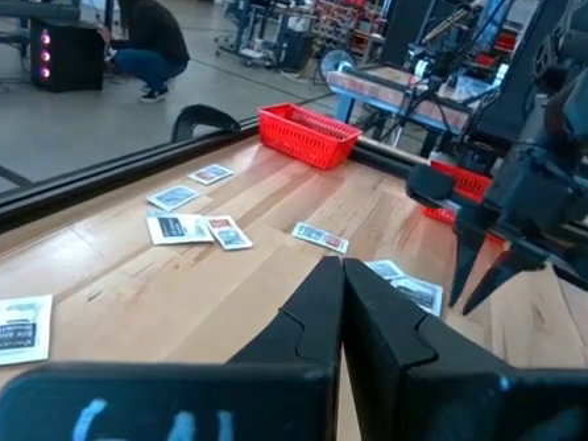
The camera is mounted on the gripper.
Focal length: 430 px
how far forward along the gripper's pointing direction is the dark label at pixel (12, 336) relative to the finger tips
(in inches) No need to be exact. Approximately 5 in
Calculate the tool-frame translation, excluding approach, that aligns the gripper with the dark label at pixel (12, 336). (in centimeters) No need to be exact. 19 cm to the left, then 11 cm down
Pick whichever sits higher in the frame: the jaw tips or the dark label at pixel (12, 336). The jaw tips
